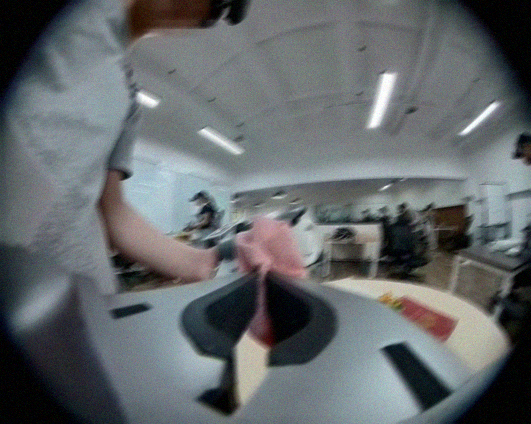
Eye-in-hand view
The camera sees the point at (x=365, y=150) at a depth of 2.66 m.
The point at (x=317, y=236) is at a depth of 0.20 m.
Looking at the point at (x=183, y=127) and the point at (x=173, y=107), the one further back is the point at (x=183, y=127).
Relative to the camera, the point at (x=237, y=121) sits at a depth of 2.94 m.
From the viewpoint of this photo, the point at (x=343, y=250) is 2.77 m away.
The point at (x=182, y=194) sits 2.91 m from the camera.
